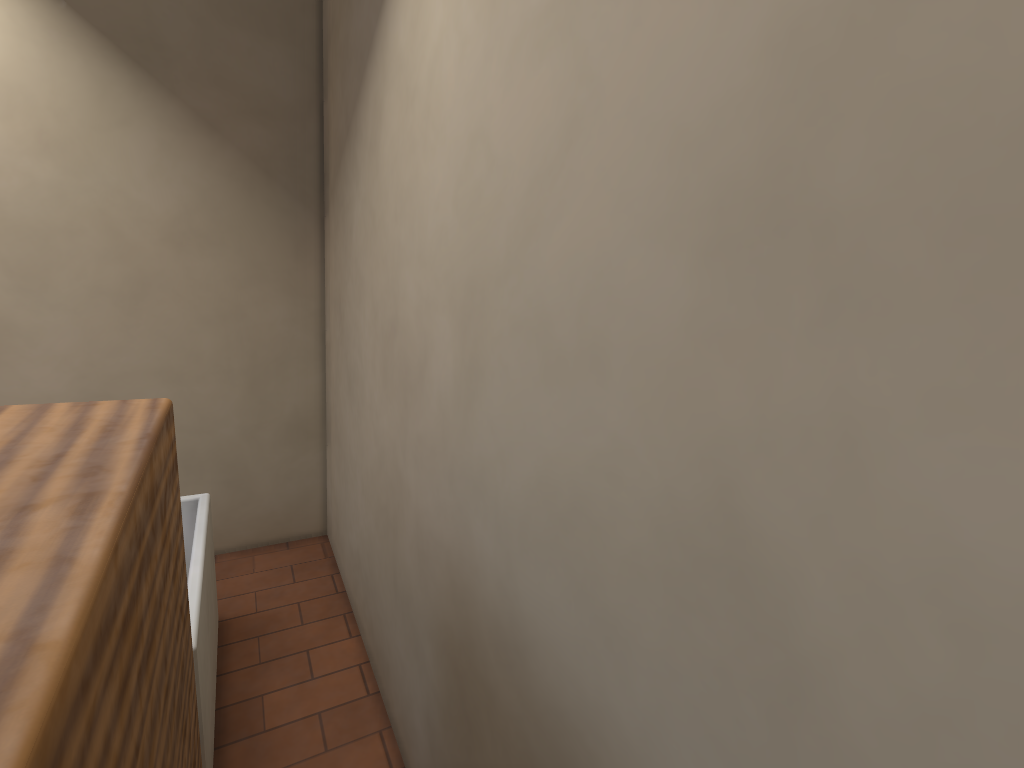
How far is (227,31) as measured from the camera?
158.4 cm

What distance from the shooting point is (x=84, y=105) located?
1.463m

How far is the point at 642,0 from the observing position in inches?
16.20

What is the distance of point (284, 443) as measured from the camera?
1.965 metres

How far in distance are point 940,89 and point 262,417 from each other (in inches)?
80.98

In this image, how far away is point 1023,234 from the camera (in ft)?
0.721

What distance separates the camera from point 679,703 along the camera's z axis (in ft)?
1.343

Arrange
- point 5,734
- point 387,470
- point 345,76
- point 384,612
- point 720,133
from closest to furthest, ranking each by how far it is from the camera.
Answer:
point 5,734, point 720,133, point 387,470, point 384,612, point 345,76

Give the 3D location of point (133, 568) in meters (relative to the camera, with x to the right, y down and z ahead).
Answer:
(-0.342, 0.166, 0.442)

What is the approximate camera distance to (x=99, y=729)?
32.3 cm

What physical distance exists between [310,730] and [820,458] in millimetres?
1450

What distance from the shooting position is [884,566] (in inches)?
10.76

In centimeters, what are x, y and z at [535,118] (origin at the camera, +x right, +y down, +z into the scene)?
(2.7, -30.4, 56.1)

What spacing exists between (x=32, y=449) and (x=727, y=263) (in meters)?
0.720

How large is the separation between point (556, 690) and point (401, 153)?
0.972 metres

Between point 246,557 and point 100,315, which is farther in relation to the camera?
point 246,557

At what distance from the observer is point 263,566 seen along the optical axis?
6.200 feet

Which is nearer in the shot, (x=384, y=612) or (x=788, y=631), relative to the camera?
(x=788, y=631)

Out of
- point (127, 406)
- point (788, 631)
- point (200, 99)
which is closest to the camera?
point (788, 631)

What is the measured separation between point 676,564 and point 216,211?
1.870 metres

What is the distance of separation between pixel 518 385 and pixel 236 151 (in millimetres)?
1620

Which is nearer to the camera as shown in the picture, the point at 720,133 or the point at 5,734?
the point at 5,734

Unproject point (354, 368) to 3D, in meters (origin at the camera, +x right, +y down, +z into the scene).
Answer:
(-0.480, -0.047, 1.490)
